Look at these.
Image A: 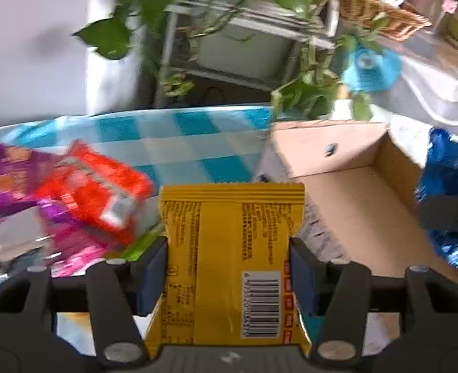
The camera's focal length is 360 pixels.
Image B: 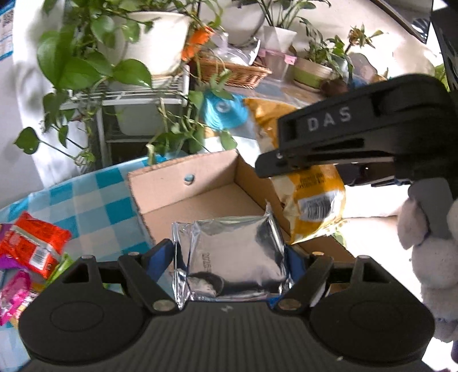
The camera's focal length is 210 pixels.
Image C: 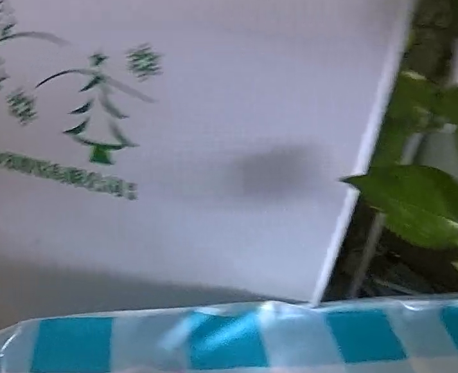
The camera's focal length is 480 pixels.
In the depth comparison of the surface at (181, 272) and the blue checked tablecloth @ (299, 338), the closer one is the blue checked tablecloth @ (299, 338).
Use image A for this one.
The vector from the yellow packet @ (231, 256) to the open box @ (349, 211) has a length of 12 inches.
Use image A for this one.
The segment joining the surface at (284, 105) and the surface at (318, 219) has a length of 9 inches.
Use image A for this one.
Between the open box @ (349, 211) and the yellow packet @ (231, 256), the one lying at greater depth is the open box.
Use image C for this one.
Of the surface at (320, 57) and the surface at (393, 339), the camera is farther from the surface at (393, 339).
